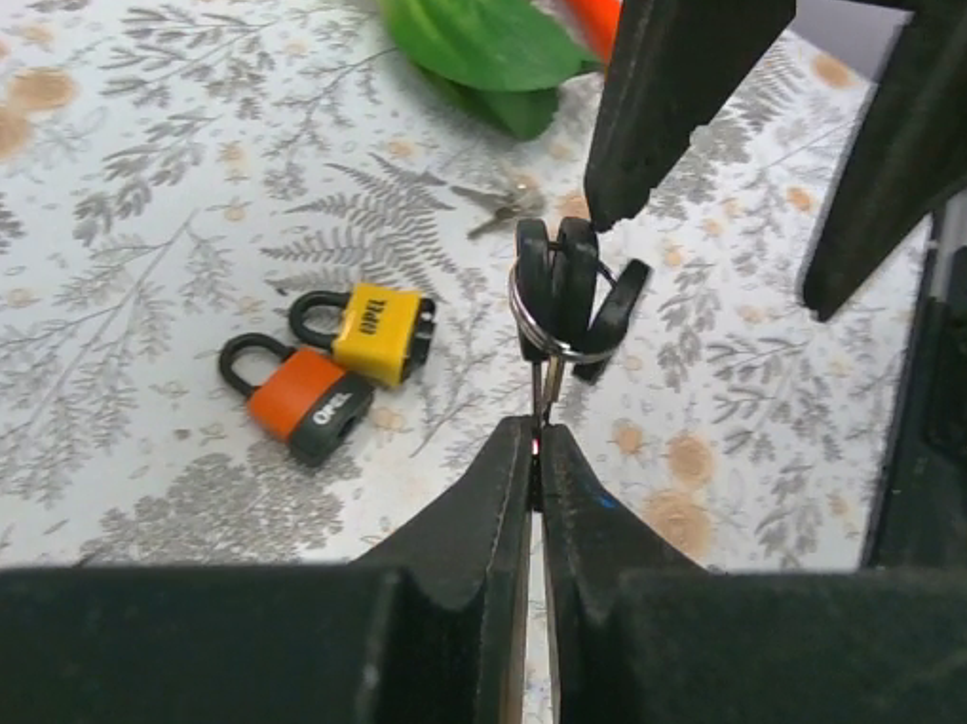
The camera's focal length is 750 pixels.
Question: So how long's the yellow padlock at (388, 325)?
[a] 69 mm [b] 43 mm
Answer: [a] 69 mm

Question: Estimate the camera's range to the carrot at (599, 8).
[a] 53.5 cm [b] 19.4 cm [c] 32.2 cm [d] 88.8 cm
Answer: [a] 53.5 cm

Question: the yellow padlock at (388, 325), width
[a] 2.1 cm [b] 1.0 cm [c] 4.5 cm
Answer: [c] 4.5 cm

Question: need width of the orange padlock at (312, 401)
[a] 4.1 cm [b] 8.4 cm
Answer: [a] 4.1 cm

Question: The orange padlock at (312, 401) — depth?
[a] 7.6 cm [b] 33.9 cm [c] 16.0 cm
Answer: [b] 33.9 cm

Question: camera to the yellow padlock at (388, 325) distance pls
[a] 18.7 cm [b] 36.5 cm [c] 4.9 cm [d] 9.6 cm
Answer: [b] 36.5 cm

